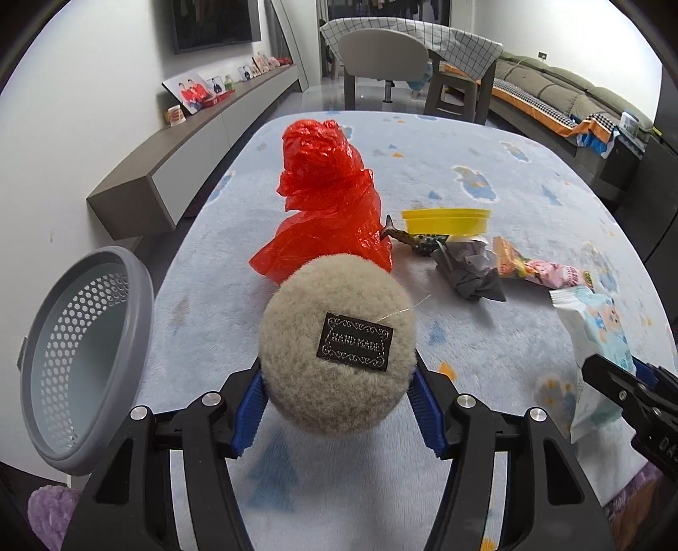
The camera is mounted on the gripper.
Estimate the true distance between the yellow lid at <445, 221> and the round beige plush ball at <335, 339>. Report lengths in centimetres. approximately 14.7 centimetres
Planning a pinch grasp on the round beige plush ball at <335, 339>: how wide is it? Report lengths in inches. approximately 2.3 inches
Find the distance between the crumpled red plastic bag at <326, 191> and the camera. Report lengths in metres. approximately 0.169 metres
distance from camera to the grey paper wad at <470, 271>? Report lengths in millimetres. approximately 179 millimetres
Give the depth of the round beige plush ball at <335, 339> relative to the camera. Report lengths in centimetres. approximately 8.6 centimetres
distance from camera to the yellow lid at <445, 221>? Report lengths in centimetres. approximately 18.6 centimetres
